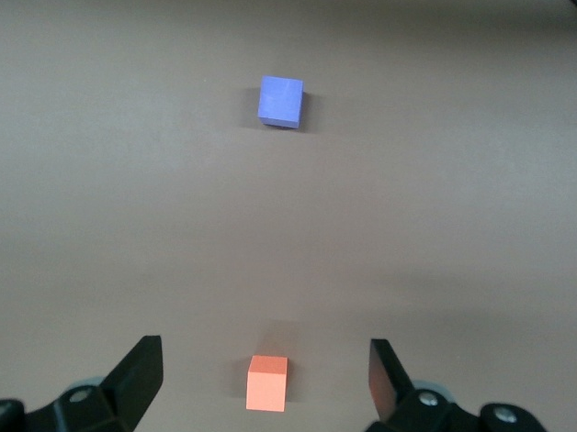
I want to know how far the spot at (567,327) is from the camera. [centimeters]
59.0 cm

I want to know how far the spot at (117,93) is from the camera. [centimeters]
58.0 cm

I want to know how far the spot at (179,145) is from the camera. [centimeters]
58.5 cm

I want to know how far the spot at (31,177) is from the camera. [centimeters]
59.6 cm

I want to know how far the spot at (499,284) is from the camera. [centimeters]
58.8 cm

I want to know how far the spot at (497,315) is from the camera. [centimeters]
59.2 cm

